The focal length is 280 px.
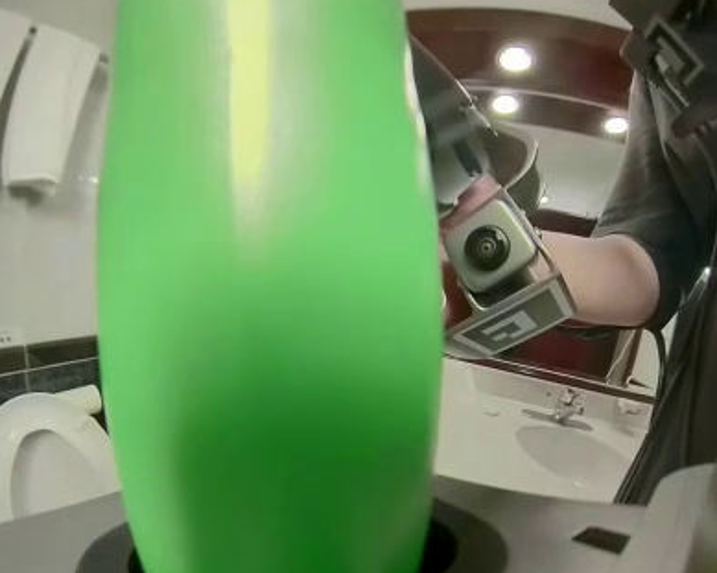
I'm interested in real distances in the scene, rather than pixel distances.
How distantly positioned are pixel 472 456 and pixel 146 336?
733 mm

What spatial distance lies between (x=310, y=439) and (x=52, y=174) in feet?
2.338

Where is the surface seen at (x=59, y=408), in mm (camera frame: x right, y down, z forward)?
(-566, 229, 303)

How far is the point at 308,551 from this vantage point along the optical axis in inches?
1.49

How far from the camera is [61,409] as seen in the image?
30.6 centimetres

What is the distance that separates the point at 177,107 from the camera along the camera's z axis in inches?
1.53

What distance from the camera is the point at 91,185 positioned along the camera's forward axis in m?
0.491

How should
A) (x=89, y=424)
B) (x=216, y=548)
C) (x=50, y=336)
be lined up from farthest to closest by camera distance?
1. (x=50, y=336)
2. (x=89, y=424)
3. (x=216, y=548)

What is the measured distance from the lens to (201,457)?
35mm

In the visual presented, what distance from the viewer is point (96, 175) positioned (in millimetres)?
501

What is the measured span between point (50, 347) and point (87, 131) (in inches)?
22.75

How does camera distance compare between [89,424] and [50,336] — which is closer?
[89,424]

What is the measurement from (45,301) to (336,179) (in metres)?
0.812

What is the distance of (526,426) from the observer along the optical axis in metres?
0.757

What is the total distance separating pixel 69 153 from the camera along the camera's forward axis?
41.7cm

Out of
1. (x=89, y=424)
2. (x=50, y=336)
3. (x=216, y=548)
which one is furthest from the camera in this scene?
(x=50, y=336)

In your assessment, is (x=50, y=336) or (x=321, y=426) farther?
(x=50, y=336)

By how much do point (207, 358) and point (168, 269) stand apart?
0.61 inches

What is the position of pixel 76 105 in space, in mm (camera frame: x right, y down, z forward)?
(-589, -444, 363)

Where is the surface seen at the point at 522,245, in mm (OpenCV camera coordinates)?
(64, -16, 106)

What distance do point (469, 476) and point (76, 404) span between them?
0.951 metres

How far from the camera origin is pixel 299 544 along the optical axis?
0.122 feet

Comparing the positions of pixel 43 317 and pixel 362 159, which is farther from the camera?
pixel 43 317
